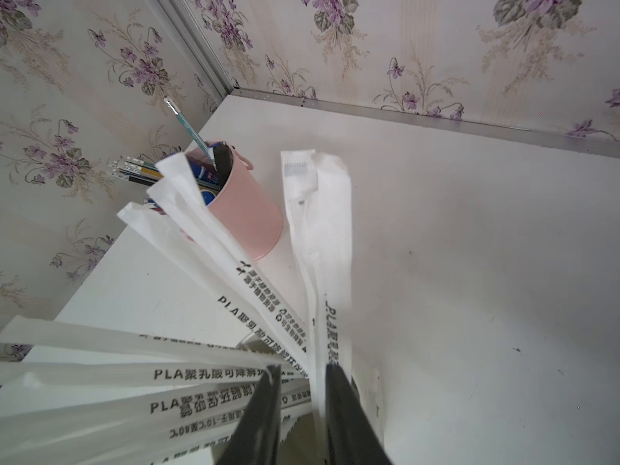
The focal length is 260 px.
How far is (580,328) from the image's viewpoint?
0.690 feet

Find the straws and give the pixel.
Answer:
(205, 379)

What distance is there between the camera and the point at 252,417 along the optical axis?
6.9cm

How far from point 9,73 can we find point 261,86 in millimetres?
382

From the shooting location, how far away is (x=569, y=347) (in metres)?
0.21

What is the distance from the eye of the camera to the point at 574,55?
0.25 meters

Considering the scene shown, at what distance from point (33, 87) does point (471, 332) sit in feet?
2.09

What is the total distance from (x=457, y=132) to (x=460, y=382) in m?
0.25

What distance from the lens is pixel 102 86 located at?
0.43m

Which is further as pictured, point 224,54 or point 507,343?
point 224,54

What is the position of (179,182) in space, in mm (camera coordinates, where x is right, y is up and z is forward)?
(-55, 20, 108)

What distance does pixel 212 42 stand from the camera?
19.81 inches

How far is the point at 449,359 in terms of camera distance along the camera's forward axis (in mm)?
227

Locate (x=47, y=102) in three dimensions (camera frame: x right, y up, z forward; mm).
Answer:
(-413, 190, 387)

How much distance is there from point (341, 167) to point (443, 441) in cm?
22.6

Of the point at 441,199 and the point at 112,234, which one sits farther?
the point at 112,234

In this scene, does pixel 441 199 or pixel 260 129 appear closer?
pixel 441 199

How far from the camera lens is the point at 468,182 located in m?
0.29
